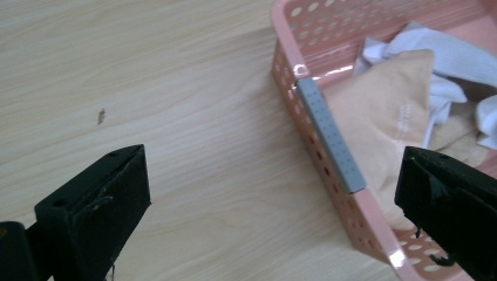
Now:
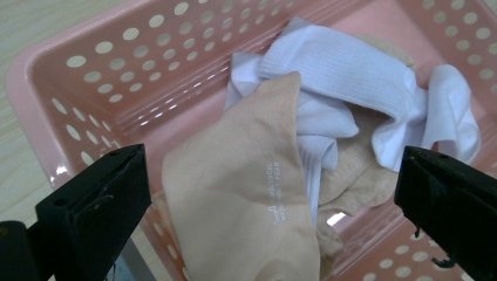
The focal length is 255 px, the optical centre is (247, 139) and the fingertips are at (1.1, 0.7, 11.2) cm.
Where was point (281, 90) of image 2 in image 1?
[420, 56]
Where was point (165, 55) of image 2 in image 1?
[330, 26]
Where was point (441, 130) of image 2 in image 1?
out of view
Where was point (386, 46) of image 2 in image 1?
[486, 52]
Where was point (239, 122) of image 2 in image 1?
[385, 73]
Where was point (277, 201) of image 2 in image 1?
[401, 135]
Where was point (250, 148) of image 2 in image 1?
[390, 92]
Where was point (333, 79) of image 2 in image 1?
[448, 62]
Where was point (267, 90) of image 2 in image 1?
[408, 55]
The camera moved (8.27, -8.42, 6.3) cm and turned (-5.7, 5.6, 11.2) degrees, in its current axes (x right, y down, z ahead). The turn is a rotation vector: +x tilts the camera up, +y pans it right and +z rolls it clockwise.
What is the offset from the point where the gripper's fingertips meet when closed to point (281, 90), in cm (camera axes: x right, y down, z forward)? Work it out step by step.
Match in image 1: (420, 56)
Lens distortion: small
With the camera's turn undone = (420, 56) rotated by (5.7, -5.6, -11.2) degrees = (371, 3)
Shift in x = 371 - 281 = 90 px
Pixels from centre = 371 - 247 = 124 px
Depth = (focal length · move right - pixels from centre · move ahead) / shift = (255 · 8.27 - 124 · 6.3) / 90 = (2108.85 - 781.2) / 90 = 1327.65 / 90 = 14.8 cm
Right of the camera = (x - centre x) · depth / focal length = (281 - 247) · 14.8 / 255 = 2.0 cm
Down from the camera = (y - centre y) · depth / focal length = (90 - 139) · 14.8 / 255 = -2.8 cm
Offset = (right, down, depth) - fingertips = (2.0, -2.8, 14.8) - (1.1, 0.7, 11.2) = (0.9, -3.5, 3.6) cm
Between the fingers? no
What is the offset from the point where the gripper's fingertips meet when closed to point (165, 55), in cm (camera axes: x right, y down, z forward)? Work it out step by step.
Match in image 1: (330, 26)
Lens distortion: small
With the camera's turn undone = (330, 26) rotated by (5.7, -5.6, -11.2) degrees = (281, -15)
Shift in x = 281 - 165 = 116 px
Pixels from centre = 281 - 247 = 34 px
Depth = (focal length · move right - pixels from centre · move ahead) / shift = (255 · 8.27 - 34 · 6.3) / 116 = (2108.85 - 214.2) / 116 = 1894.65 / 116 = 16.3 cm
Right of the camera = (x - centre x) · depth / focal length = (165 - 247) · 16.3 / 255 = -5.2 cm
Down from the camera = (y - centre y) · depth / focal length = (55 - 139) · 16.3 / 255 = -5.4 cm
Offset = (right, down, depth) - fingertips = (-5.2, -5.4, 16.3) - (1.1, 0.7, 11.2) = (-6.3, -6.1, 5.1) cm
Between the fingers? no
